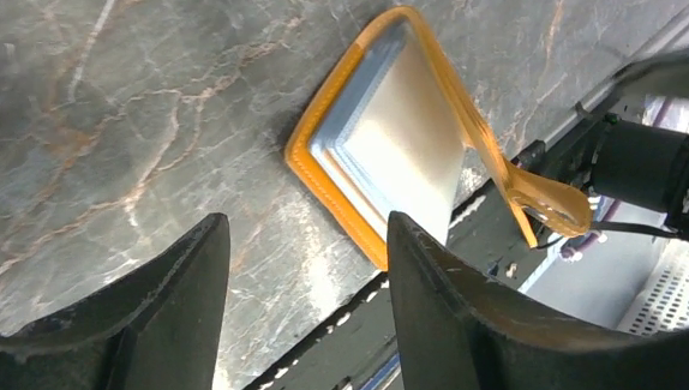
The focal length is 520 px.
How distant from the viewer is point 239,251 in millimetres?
202

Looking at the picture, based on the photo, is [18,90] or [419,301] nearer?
[419,301]

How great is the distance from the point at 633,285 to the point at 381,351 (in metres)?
0.536

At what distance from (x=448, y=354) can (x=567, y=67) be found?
331 mm

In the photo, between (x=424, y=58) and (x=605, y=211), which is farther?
(x=605, y=211)

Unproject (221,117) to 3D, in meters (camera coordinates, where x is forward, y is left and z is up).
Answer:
(0.176, 0.043, 0.027)

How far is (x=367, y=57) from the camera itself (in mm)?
208

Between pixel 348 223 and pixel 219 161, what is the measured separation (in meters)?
0.073

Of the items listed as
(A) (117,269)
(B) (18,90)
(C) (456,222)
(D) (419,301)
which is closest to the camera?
(D) (419,301)

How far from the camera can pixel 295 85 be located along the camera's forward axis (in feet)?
0.640

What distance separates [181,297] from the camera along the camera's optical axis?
0.094 metres

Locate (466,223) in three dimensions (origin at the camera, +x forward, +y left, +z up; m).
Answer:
(0.330, -0.075, -0.017)

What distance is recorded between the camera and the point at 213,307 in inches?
4.88

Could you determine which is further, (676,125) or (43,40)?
(676,125)

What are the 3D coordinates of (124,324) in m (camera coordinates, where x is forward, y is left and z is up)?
(0.075, 0.032, -0.019)

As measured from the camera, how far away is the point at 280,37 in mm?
183

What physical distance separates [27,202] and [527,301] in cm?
13.0

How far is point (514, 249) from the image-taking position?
387mm

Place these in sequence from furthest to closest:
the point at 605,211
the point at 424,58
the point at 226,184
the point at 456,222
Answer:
the point at 605,211 > the point at 456,222 > the point at 424,58 > the point at 226,184

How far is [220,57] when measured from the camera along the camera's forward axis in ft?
0.551

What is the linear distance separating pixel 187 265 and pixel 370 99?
0.381 feet

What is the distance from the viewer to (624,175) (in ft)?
1.308
